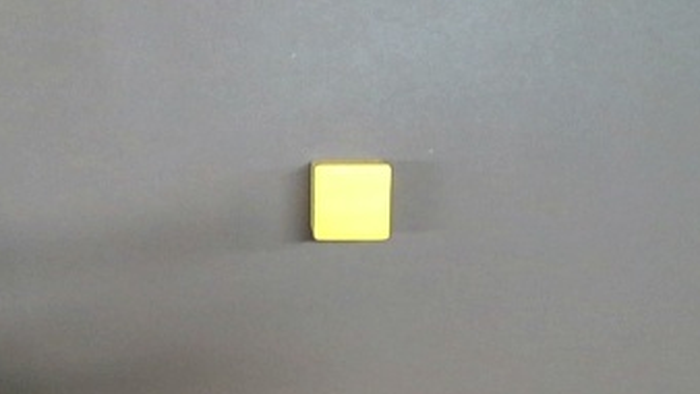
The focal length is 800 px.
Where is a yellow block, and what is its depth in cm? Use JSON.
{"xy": [351, 191], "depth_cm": 53.0}
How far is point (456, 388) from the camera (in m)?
0.606
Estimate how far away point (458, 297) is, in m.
0.590
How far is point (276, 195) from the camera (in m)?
0.572
